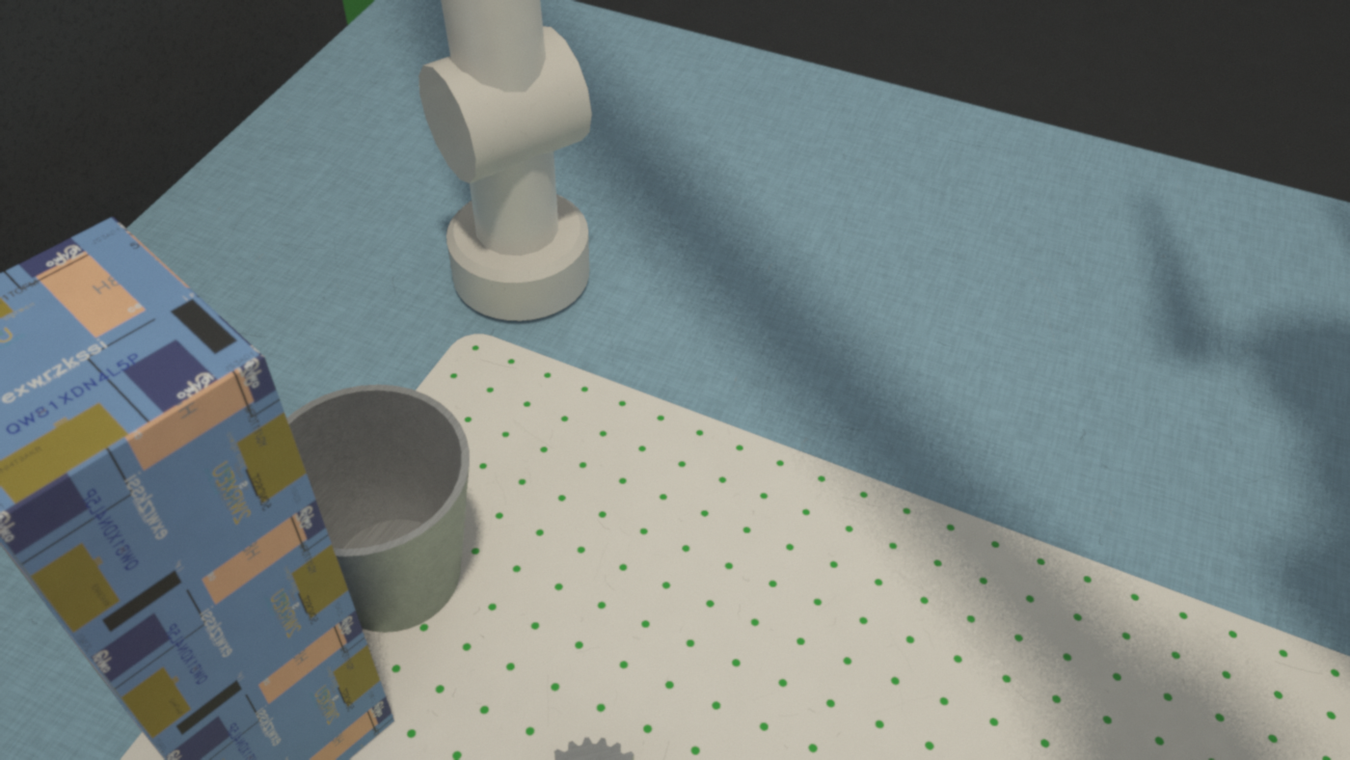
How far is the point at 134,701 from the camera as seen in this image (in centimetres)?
32.9

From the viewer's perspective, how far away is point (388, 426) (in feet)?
1.558

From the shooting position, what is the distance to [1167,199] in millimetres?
679

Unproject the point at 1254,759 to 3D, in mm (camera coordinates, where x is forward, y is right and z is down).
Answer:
(455, 227, 148)

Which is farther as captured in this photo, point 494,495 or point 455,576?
point 494,495

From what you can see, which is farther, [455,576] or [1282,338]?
[1282,338]

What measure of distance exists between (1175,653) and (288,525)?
1.180 feet

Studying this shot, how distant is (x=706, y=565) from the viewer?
505 mm

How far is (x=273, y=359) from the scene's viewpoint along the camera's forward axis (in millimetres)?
578

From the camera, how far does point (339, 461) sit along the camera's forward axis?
479mm

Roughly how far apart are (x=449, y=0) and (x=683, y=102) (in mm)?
262

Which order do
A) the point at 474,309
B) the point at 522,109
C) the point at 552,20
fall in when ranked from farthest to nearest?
the point at 552,20
the point at 474,309
the point at 522,109

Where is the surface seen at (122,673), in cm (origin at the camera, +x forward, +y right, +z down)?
(31.8, -15.1, 8.0)

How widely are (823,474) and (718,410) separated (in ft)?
0.203

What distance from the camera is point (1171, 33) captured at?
8.169ft

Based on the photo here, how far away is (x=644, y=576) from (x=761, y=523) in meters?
0.059

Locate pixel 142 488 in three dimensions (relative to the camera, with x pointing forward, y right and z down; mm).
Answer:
(285, -131, 27)

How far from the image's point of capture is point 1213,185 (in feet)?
2.258

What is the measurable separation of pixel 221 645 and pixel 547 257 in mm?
283

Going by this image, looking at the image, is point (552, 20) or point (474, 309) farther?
point (552, 20)

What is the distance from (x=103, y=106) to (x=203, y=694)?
48.4cm

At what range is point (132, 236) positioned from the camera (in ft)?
1.043

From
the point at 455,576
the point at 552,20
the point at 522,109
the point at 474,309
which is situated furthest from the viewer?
the point at 552,20
